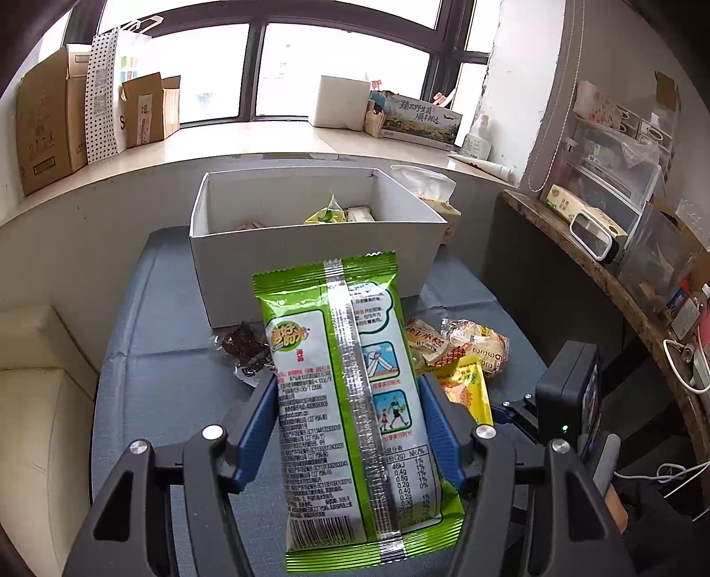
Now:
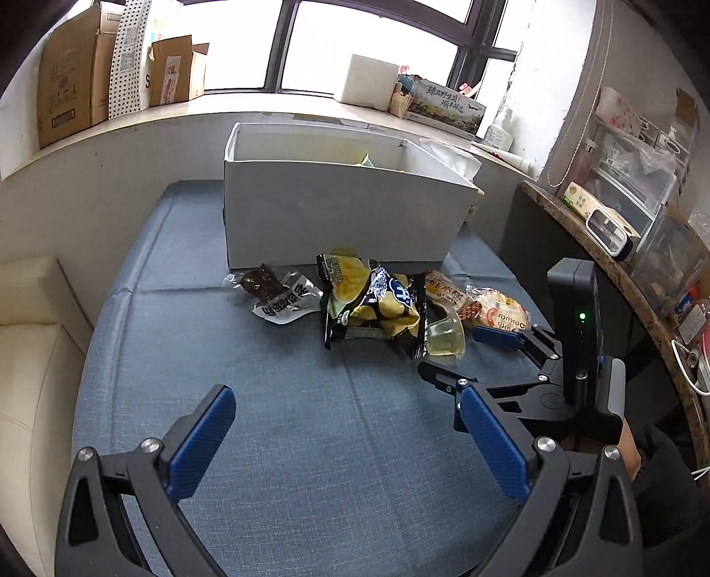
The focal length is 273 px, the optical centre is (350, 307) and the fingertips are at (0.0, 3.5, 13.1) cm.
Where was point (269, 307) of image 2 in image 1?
[248, 367]
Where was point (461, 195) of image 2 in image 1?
[432, 230]
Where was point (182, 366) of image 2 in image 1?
[178, 426]
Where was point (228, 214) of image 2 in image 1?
[201, 283]
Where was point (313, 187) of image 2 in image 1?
[277, 251]
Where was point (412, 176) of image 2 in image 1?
[378, 224]
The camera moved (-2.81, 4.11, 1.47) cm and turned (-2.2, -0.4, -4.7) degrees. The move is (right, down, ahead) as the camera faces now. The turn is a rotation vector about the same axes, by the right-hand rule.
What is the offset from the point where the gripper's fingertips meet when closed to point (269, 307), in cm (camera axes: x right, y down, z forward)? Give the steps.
Same point in image 1: (248, 367)
Lens distortion: too large to triangulate
Depth ≈ 23.8 cm
Right of the camera ≈ -7.3 cm
Down from the camera ≈ 0.0 cm
Offset = (right, down, depth) - fingertips = (-7.3, 0.0, 23.8) - (0.0, 3.5, 13.1) = (-7.3, -3.5, 10.7) cm
Is that point where the fingertips would close? no
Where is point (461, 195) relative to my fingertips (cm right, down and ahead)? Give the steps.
Same point in image 1: (432, 230)
Lens distortion: too large to triangulate
Depth ≈ 28.7 cm
Right of the camera ≈ 13.3 cm
Down from the camera ≈ -13.5 cm
Offset = (right, down, depth) - fingertips = (13.3, -13.5, 28.7) - (0.0, 3.5, 13.1) = (13.3, -17.0, 15.6) cm
Is that point where the fingertips would close? no
